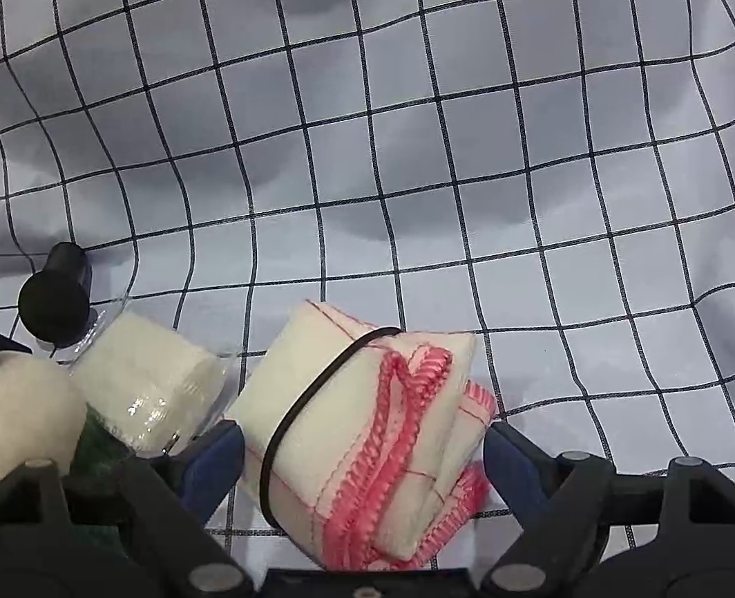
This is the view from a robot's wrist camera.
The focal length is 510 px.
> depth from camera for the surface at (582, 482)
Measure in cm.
The depth is 7.9cm.
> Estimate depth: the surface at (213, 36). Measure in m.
That's 0.209m.
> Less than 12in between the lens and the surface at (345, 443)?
yes
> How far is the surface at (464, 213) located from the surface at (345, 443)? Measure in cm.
I'd say 14.7cm.
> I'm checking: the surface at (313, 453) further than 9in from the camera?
no
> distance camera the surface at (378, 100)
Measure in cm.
The surface at (378, 100) sits about 22.5cm away.
